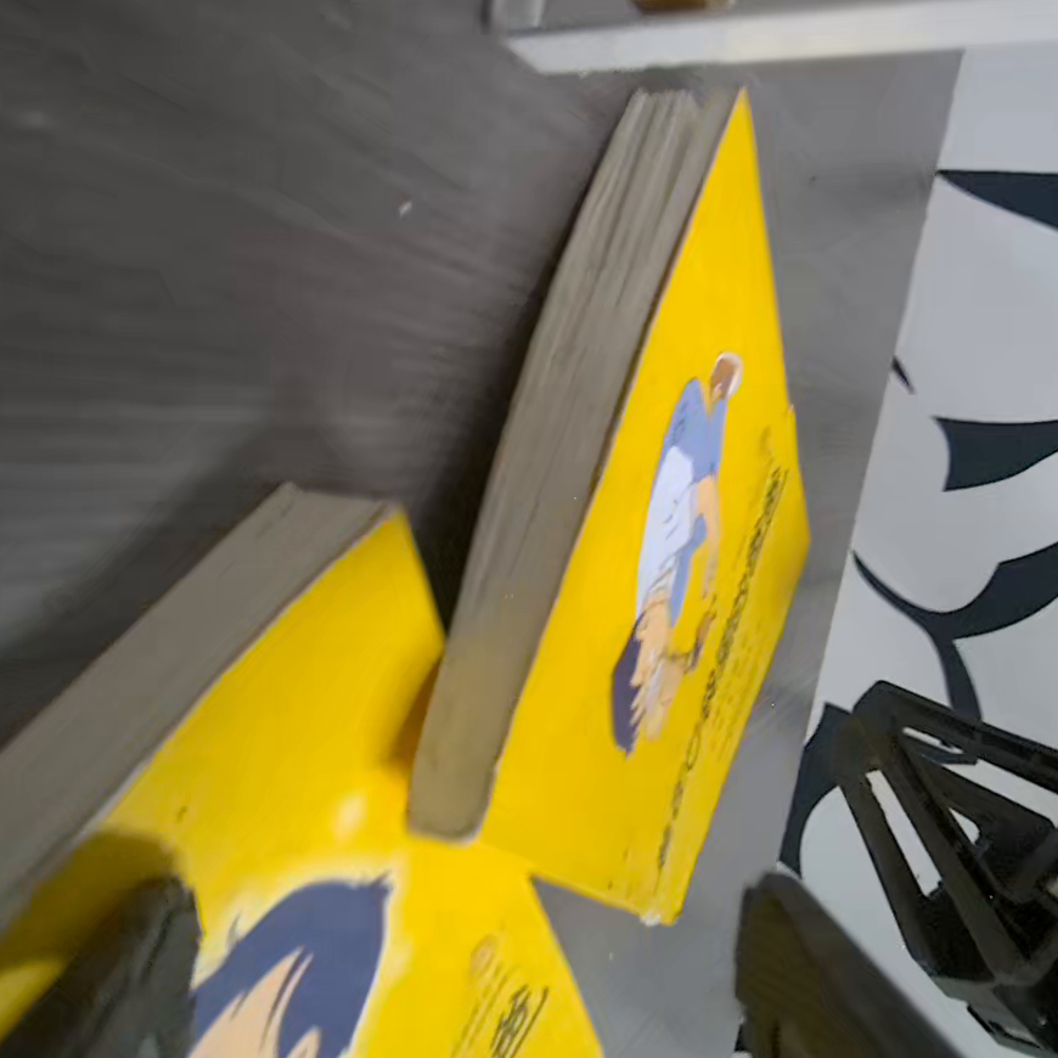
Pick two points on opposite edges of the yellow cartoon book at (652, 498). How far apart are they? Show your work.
Real size ≈ 14.4 cm
Opposite edges: (539, 873), (756, 156)
Apparent size = √((756 − 539)² + (873 − 156)²) = 749 px
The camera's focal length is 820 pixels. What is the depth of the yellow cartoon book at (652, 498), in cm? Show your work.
Depth = focal length × real size / apparent size = 820 × 14.4 / 749 = 15.8 cm
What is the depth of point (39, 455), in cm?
8.8
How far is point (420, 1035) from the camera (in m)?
0.148
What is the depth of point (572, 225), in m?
0.164
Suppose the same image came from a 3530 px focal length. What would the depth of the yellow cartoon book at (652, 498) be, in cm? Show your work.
Depth = focal length × real size / apparent size = 3530 × 14.4 / 749 = 67.9 cm
